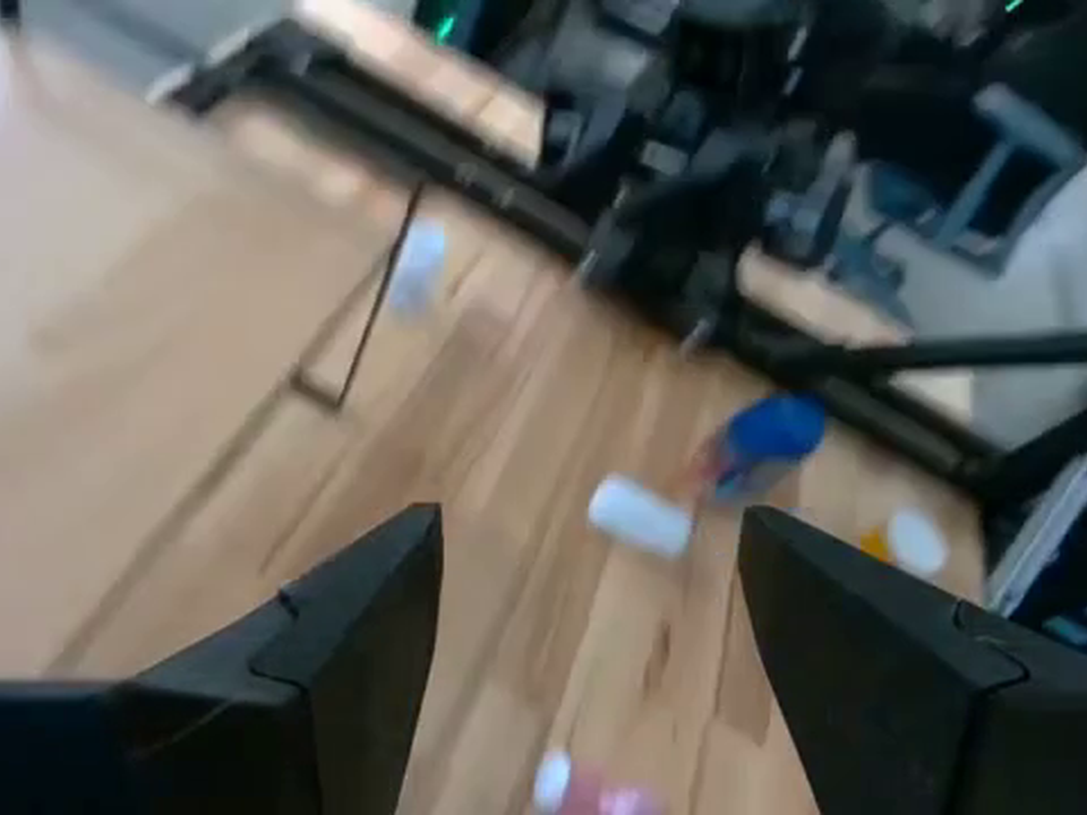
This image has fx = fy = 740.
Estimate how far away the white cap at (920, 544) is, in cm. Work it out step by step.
Actual span ≈ 4.4 cm
Endpoints: (887, 528), (944, 557)
Apparent span = √((944 − 887)² + (557 − 528)²) = 64 px
Depth = focal length × actual span / apparent span = 740 × 4.4 / 64 = 50.9 cm
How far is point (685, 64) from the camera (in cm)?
37.7
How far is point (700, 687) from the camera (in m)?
0.449
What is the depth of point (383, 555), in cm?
8.6
